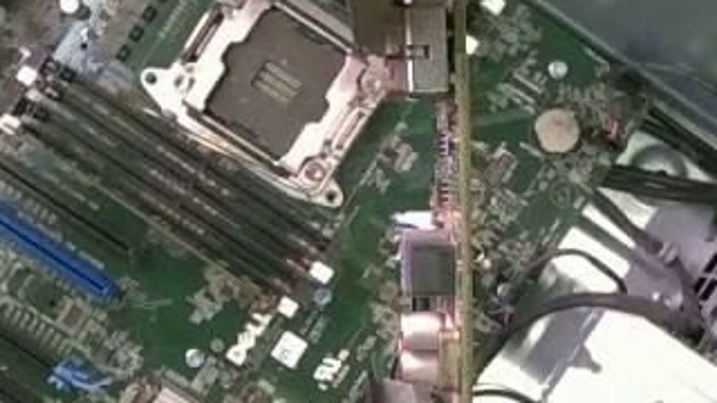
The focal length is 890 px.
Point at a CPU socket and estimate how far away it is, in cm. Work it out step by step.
Position in the image: (269, 86)
Edges: (195, 31), (358, 137)
Span in pixels = sqrt((358 - 195)^2 + (137 - 31)^2) = 194 px
Real span: about 8.4 cm
Distance = focal length * real span / span in pixels = 890 * 8.4 / 194 = 38.5 cm
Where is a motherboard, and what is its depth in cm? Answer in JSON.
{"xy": [90, 276], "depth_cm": 37.8}
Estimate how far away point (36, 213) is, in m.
0.385
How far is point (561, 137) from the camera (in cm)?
38.6
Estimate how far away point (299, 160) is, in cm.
38.2
